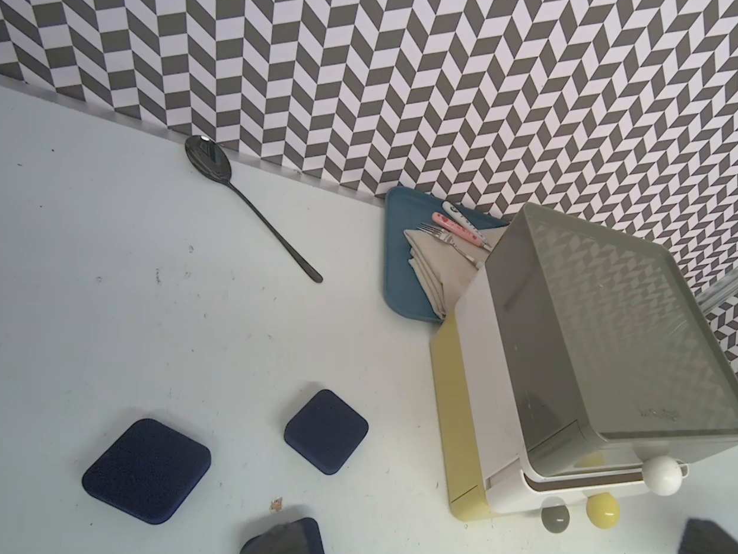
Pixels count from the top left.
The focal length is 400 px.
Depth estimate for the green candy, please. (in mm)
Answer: The camera can't see the green candy from here.
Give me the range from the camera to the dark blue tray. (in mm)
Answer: about 506 mm
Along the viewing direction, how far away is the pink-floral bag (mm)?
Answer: There isn't a pink-floral bag in this view.
